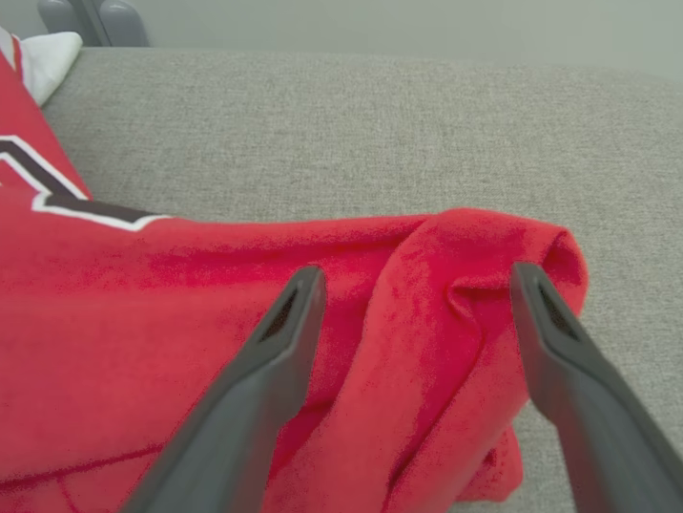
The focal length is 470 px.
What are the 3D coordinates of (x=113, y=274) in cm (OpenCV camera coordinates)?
(-6.4, 0.5, 14.1)

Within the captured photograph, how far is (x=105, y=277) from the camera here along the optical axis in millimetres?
141

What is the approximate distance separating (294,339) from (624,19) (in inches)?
24.70

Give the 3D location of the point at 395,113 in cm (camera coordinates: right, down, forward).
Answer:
(2.8, -7.4, 23.9)

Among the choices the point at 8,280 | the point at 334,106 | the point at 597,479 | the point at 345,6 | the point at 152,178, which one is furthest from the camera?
the point at 345,6

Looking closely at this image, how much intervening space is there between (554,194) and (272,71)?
0.164m

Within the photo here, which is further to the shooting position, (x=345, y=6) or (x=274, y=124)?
(x=345, y=6)

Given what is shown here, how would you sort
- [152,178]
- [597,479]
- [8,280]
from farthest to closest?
[152,178]
[8,280]
[597,479]

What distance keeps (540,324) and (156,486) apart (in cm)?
6.5

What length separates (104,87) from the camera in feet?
0.812

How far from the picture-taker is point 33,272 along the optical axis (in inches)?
5.42

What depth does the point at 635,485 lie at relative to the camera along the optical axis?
58 millimetres

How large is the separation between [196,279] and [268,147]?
0.302 feet

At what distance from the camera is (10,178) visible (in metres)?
0.160

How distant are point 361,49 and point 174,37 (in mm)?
216

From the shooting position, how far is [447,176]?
21.1 centimetres

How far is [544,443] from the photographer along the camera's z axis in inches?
5.76

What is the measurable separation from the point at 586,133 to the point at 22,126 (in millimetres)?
252

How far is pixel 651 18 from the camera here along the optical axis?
0.514 m

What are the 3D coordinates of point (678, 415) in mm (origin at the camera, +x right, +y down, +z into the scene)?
(118, 56, 152)

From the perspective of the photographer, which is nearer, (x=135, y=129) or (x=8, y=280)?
(x=8, y=280)

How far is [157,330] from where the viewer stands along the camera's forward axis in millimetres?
133

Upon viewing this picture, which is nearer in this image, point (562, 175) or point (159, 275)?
point (159, 275)
